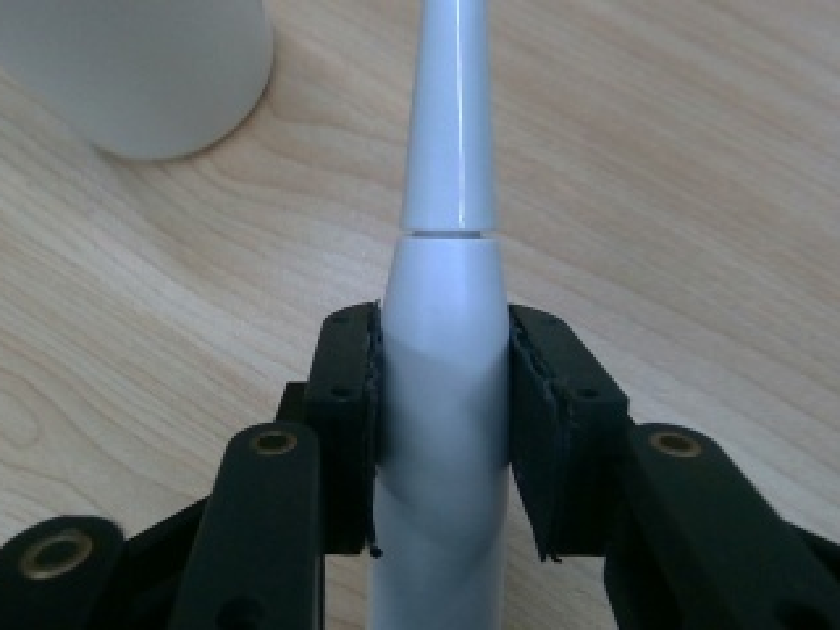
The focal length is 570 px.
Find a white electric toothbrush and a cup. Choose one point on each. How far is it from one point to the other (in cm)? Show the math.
White electric toothbrush: pixel (434, 589), depth ~ 9.2 cm
Cup: pixel (145, 69), depth ~ 13.6 cm
Gap in the image plane ~ 12.2 cm
Depth gap = 13.6 - 9.2 = 4.4 cm
Distance = sqrt(gap in the image plane**2 + depth gap**2) = sqrt(12.2**2 + 4.4**2) = 13.0 cm
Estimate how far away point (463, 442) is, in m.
0.089
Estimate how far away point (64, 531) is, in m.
0.059
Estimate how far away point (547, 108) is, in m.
0.170
